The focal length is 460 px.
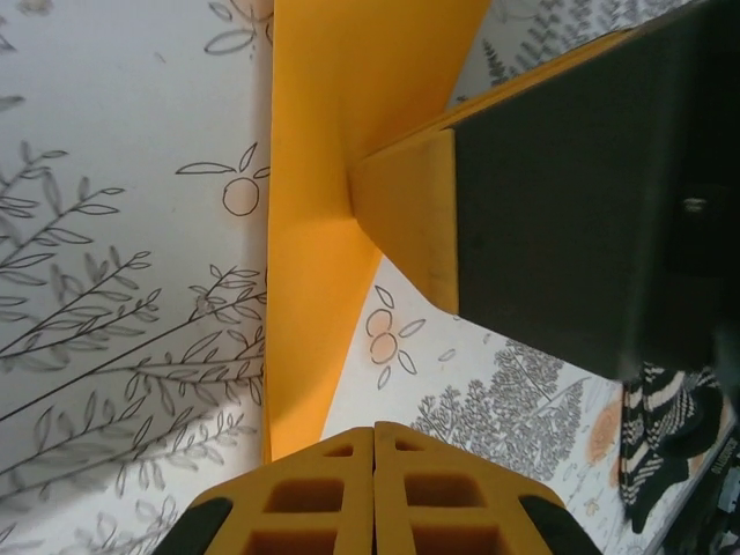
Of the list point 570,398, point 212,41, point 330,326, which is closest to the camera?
point 212,41

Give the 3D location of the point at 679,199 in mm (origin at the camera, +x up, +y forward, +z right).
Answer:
(12, 71, 50)

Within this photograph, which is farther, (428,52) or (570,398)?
(570,398)

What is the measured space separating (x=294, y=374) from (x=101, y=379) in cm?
4.2

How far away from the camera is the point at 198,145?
0.091 metres

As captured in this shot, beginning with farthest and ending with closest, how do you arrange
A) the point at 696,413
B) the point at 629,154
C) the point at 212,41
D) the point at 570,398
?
the point at 696,413 → the point at 570,398 → the point at 212,41 → the point at 629,154

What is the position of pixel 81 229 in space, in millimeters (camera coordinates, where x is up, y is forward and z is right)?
(9, 82, -51)

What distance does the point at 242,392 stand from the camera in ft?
0.349

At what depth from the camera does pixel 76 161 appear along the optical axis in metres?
0.080

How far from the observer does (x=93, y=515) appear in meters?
0.091

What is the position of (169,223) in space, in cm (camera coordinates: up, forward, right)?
(1.1, 9.0, -3.9)

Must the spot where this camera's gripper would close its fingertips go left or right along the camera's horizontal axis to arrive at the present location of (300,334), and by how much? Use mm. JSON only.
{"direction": "left", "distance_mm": 18}

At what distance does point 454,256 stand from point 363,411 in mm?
65

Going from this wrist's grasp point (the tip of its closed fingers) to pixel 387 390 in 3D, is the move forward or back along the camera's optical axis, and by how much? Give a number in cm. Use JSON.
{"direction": "forward", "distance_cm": 4.1}

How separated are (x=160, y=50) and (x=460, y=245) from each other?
67 millimetres

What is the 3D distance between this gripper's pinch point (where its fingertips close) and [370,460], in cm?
1.9

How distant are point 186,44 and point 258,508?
0.083 m

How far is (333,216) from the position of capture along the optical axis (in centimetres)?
11.0

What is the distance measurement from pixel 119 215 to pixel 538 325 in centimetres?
8.0

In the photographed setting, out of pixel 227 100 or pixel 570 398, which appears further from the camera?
pixel 570 398

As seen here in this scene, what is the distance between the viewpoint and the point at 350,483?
2.67 inches

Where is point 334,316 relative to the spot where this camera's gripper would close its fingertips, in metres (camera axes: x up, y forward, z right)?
(0.025, 0.023, -0.010)

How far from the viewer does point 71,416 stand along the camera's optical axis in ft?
0.282

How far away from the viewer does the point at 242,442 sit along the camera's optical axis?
0.356 feet

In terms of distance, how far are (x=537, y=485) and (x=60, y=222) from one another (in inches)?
3.53

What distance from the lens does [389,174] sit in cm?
9.1

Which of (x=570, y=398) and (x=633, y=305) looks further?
(x=570, y=398)
